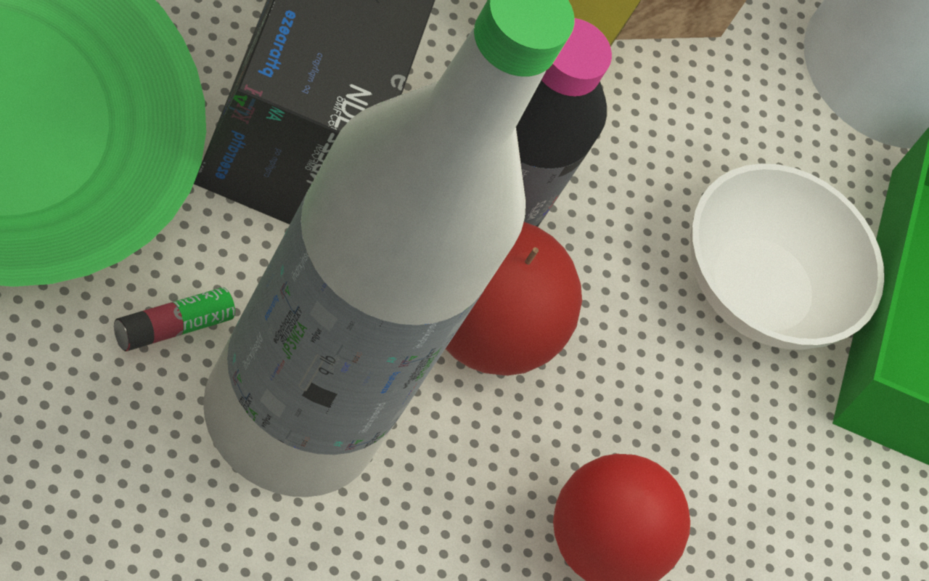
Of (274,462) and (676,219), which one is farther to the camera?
(676,219)

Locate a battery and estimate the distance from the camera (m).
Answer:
[174, 319], 1.231 m

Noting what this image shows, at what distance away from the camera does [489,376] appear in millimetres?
1284

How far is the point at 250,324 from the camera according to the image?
3.837 ft

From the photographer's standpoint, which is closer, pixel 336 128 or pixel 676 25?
pixel 336 128

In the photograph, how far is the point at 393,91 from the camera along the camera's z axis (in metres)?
1.25

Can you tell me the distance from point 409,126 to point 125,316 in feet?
0.74

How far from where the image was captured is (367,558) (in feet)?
4.01

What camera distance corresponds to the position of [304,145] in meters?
1.24

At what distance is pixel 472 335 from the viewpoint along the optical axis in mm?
1242

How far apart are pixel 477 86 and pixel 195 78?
303 mm

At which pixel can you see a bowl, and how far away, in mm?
(785, 257), 1362 mm

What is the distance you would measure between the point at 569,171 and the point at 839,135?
0.20 m

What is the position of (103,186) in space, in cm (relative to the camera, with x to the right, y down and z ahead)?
(-15.3, -4.4, 126.0)

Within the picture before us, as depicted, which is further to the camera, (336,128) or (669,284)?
(669,284)

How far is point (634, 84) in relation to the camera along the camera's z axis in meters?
1.39

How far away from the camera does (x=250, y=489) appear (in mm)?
1220

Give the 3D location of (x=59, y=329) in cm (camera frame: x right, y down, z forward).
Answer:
(-16.7, 1.6, 122.8)

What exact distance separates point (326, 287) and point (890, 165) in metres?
0.41
